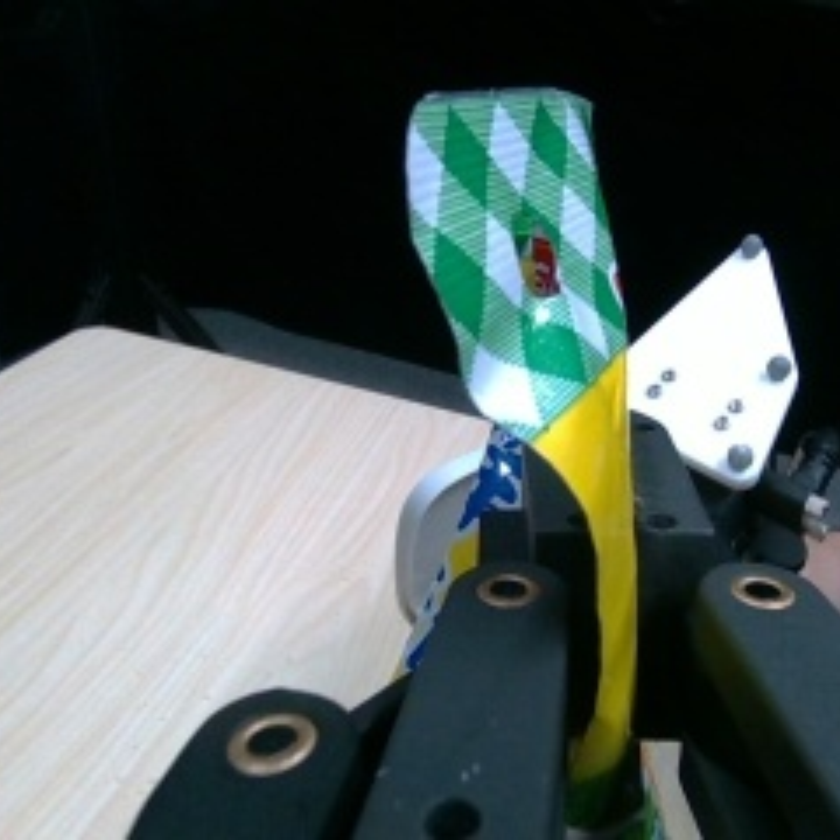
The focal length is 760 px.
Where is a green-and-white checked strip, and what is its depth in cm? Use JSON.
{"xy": [512, 323], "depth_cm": 7.6}
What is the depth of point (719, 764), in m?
0.070
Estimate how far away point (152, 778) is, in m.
0.357
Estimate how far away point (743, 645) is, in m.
0.064
